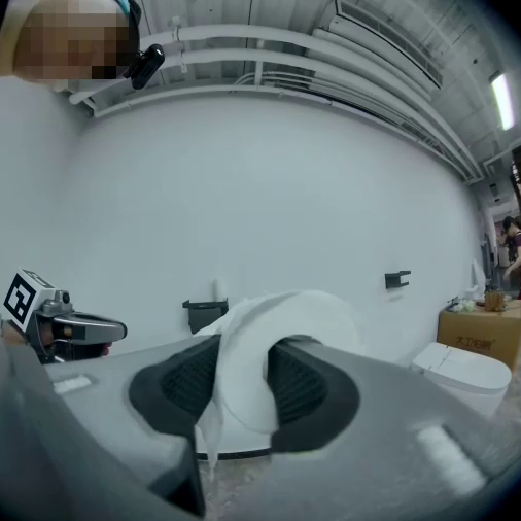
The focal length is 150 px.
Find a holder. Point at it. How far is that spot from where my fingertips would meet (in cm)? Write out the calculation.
Where the fingertips would meet: at (230, 334), depth ≈ 10.7 cm
Holder: at (205, 313), depth ≈ 61.0 cm
Forward = object depth − fingertip depth = 61.0 − 10.7 = 50.3 cm
Right of the fingertips ≈ -13.5 cm
Down from the fingertips ≈ 16.2 cm
Straight-line distance = √(forward² + right² + down²) = √(50.3² + (-13.5)² + 16.2²) = 54.5 cm
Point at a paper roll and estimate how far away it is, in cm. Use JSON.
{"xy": [244, 362], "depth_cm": 9.0}
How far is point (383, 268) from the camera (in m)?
0.824
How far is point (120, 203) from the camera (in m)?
0.728
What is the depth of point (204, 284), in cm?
71.6
